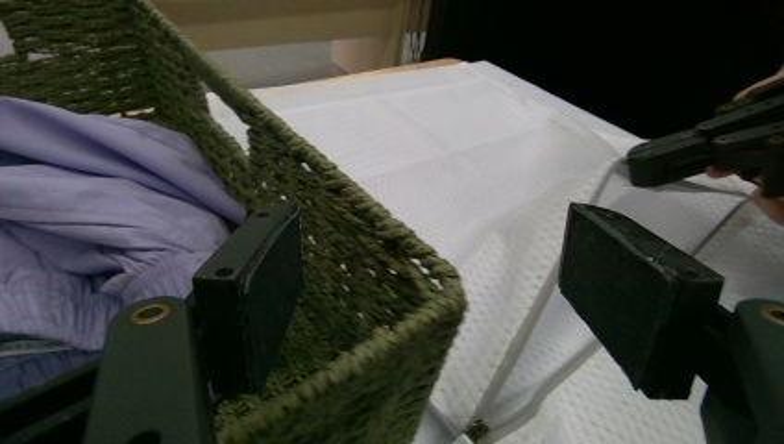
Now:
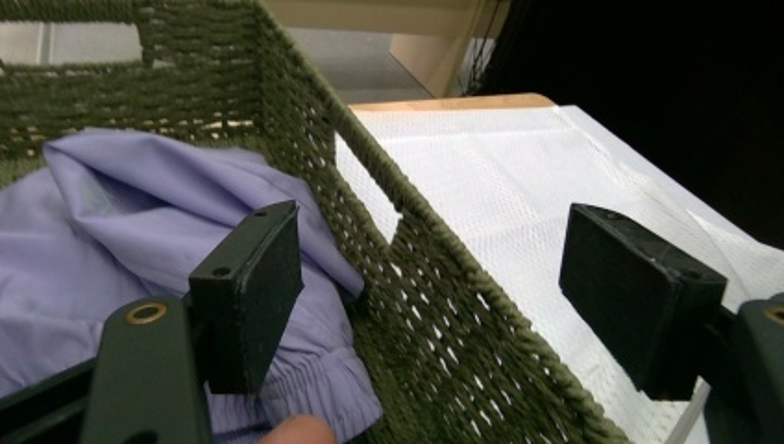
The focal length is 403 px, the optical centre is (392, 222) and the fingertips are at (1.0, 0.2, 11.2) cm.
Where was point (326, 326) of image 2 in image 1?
[190, 235]
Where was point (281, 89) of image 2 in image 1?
[161, 62]
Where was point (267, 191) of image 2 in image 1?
[137, 139]
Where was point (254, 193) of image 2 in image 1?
[123, 141]
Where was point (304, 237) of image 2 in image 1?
[181, 177]
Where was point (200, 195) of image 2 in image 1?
[69, 149]
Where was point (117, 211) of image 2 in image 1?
out of view
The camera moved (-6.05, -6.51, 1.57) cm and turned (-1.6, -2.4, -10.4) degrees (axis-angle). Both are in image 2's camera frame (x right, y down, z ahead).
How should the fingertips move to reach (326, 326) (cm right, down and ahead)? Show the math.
Same point in image 1: (190, 235)
Lens distortion: small
With the camera's turn undone = (190, 235) rotated by (1.6, 2.4, 10.4) degrees = (212, 189)
Disparity in y = 189 − 326 = -137 px
Pixels from centre = 189 − 222 = -33 px
Depth = (focal length × move down − pixels from centre × move ahead) ÷ disparity = (403 × (-6.51) − (-33) × 1.57) ÷ (-137) = (-2623.53 − (-51.81)) ÷ (-137) = -2571.72 ÷ (-137) = 18.8 cm
Right of the camera = (x − centre x) × depth ÷ focal length = (326 − 392) × 18.8 ÷ 403 = -3.1 cm
Down from the camera = (y − centre y) × depth ÷ focal length = (326 − 222) × 18.8 ÷ 403 = 4.9 cm
From the fingertips = (right, down, depth) − fingertips = (-3.1, 4.9, 18.8) − (1.0, 0.2, 11.2) = (-4.1, 4.7, 7.6) cm
Would closing now pinch that exact spot? no
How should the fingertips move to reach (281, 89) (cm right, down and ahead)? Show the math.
Same point in image 1: (161, 62)
Lens distortion: small
With the camera's turn undone = (161, 62) rotated by (1.6, 2.4, 10.4) degrees = (213, 15)
Disparity in y = 15 − 89 = -74 px
Pixels from centre = 15 − 222 = -207 px
Depth = (focal length × move down − pixels from centre × move ahead) ÷ disparity = (403 × (-6.51) − (-207) × 1.57) ÷ (-74) = (-2623.53 − (-324.99)) ÷ (-74) = -2298.54 ÷ (-74) = 31.1 cm
Right of the camera = (x − centre x) × depth ÷ focal length = (281 − 392) × 31.1 ÷ 403 = -8.6 cm
Down from the camera = (y − centre y) × depth ÷ focal length = (89 − 222) × 31.1 ÷ 403 = -10.3 cm
From the fingertips = (right, down, depth) − fingertips = (-8.6, -10.3, 31.1) − (1.0, 0.2, 11.2) = (-9.6, -10.5, 19.9) cm
Would closing now pinch that exact spot? no
